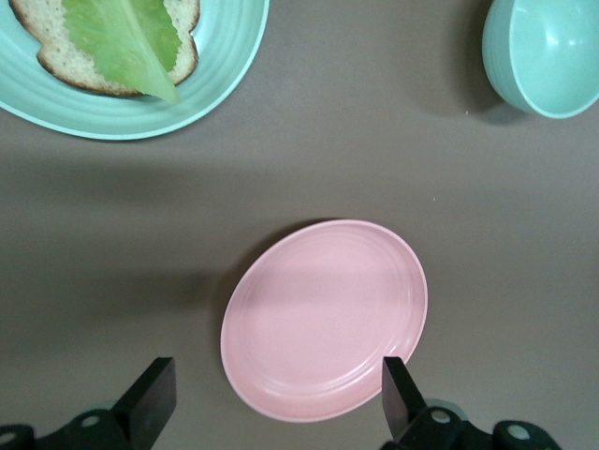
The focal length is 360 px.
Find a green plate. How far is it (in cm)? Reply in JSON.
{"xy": [229, 30], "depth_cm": 24.4}
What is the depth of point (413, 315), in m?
0.357
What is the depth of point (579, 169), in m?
0.408
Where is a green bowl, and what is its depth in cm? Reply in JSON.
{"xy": [539, 42], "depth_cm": 32.6}
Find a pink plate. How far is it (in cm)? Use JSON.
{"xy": [331, 302], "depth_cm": 33.9}
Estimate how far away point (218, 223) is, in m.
0.286
